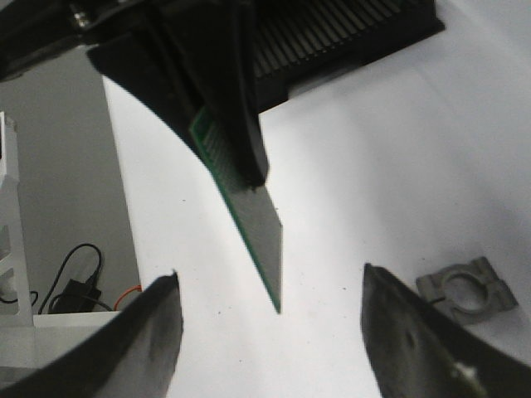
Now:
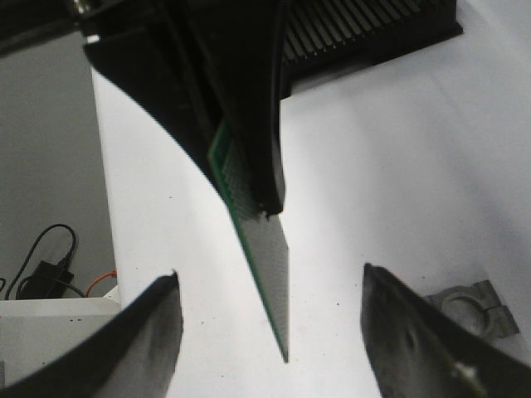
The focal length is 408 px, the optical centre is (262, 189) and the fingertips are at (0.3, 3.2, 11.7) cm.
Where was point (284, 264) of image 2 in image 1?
[276, 238]
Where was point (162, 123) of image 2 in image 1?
[153, 110]
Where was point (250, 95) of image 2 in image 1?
[222, 80]
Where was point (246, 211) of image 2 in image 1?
[233, 184]
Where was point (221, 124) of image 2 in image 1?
[202, 108]
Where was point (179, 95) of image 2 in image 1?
[165, 86]
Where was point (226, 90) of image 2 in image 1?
[202, 77]
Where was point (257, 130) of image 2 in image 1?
[233, 110]
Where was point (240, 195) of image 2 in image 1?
[225, 168]
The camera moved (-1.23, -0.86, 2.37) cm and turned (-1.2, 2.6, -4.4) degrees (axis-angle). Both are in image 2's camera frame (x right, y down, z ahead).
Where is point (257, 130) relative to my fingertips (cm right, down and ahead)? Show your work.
Same point in image 1: (233, 110)
Lens distortion: small
Without the rotation = (233, 110) rotated by (1.2, -2.6, 4.4) degrees = (221, 98)
Shift in x = 221 - 257 = -36 px
Pixels from centre = 221 - 262 = -41 px
Depth = (focal length · move right - pixels from centre · move ahead) / shift = (408 · (-1.23) - (-41) · 2.37) / (-36) = (-501.84 - (-97.17)) / (-36) = -404.67 / (-36) = 11.2 cm
Right of the camera = (x - centre x) · depth / focal length = (257 - 262) · 11.2 / 408 = -0.1 cm
Down from the camera = (y - centre y) · depth / focal length = (130 - 189) · 11.2 / 408 = -1.6 cm
From the fingertips = (right, down, depth) - fingertips = (-0.1, -1.6, 11.2) - (0.3, 3.2, 11.7) = (-0.4, -4.8, -0.5) cm
Between the fingers? no
